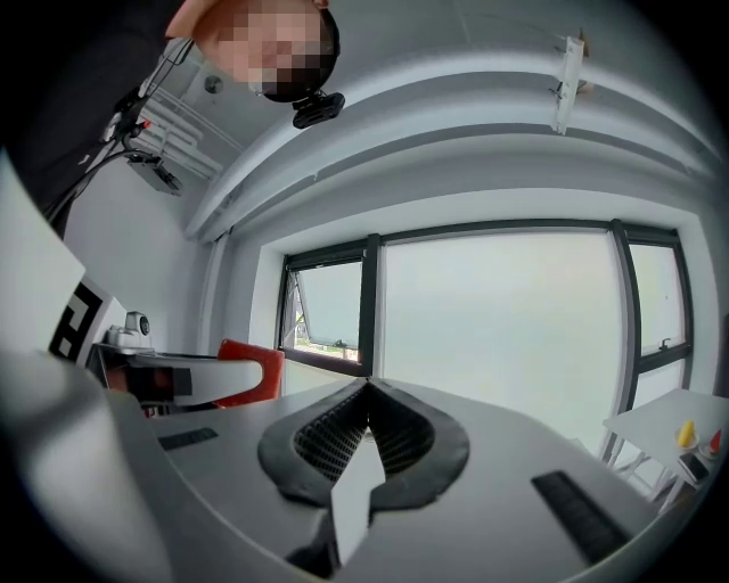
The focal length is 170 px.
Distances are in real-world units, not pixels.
As the crow flies, the spot at <303, 215> to the spot at <403, 315> is 941 mm.
As the crow flies, the spot at <283, 180> to the spot at <328, 274> is 776 mm.
As the crow flies, the spot at <332, 228> to the spot at <414, 203> is 522 mm.
The estimated depth of the spot at <403, 315> from the camera is 1018 mm.
The depth gap between the spot at <318, 354> and the farther spot at <328, 274> is 212 mm.
From the camera's viewpoint, the closer of the spot at <303, 215> and the spot at <283, 180> is the spot at <283, 180>.
